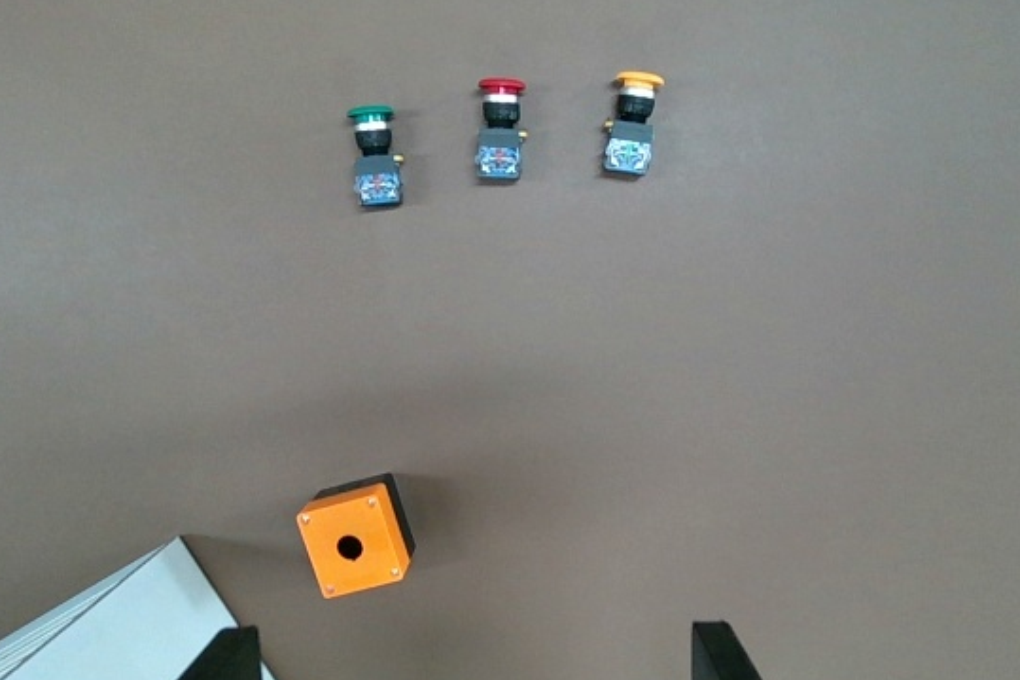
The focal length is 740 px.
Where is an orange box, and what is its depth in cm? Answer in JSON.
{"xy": [354, 527], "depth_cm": 60.6}
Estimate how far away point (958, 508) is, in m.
0.655
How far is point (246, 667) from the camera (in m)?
0.144
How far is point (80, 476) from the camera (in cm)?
66.9
